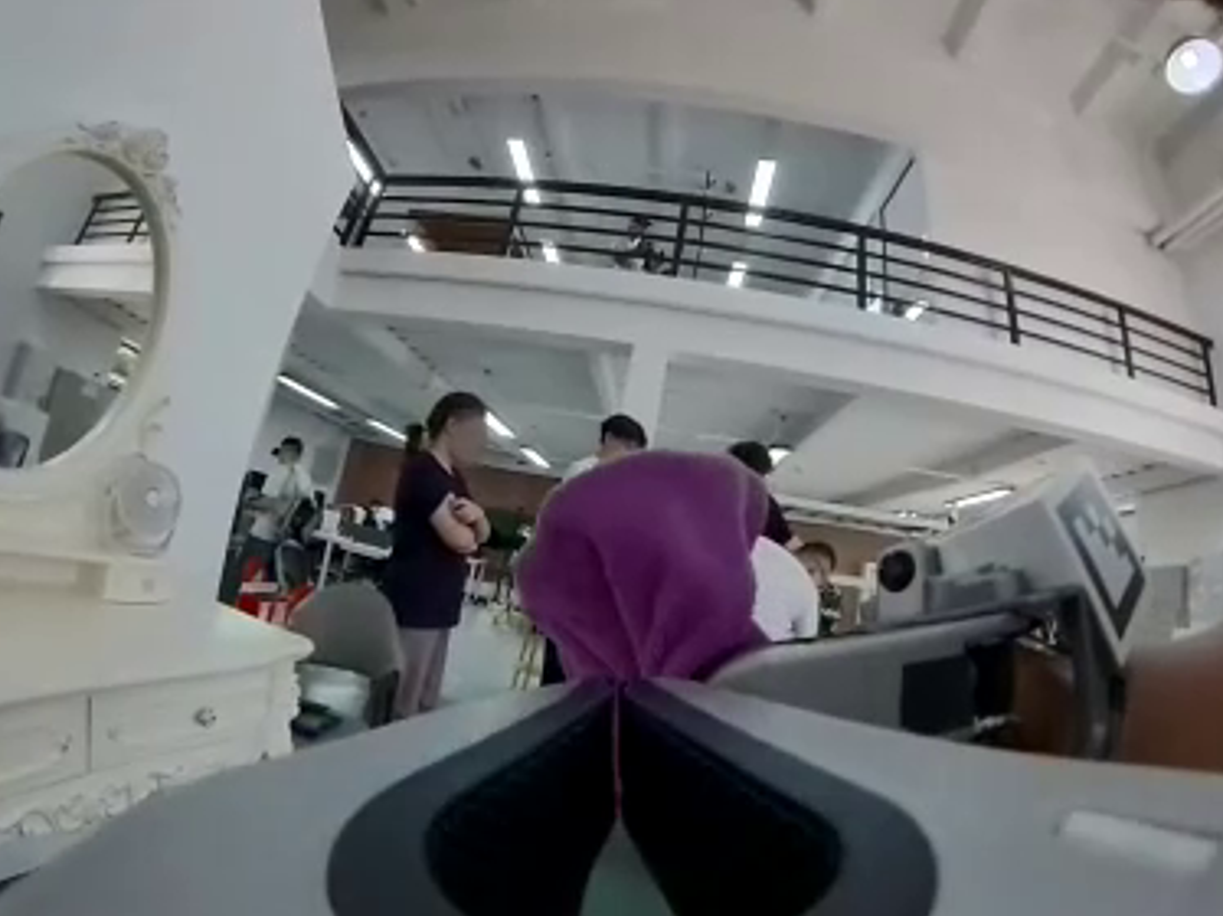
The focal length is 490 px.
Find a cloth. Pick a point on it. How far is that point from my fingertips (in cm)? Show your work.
Where the fingertips would meet: at (648, 666), depth ≈ 11.0 cm
Cloth: at (642, 567), depth ≈ 11.6 cm
Ahead = object depth − fingertip depth = 11.6 − 11.0 = 0.6 cm
Right of the fingertips ≈ -0.1 cm
Down from the fingertips ≈ -2.3 cm
Total distance = √(ahead² + right² + down²) = √(0.6² + (-0.1)² + (-2.3)²) = 2.4 cm
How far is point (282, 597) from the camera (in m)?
1.231
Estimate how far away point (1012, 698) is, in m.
0.117
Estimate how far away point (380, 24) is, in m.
3.956
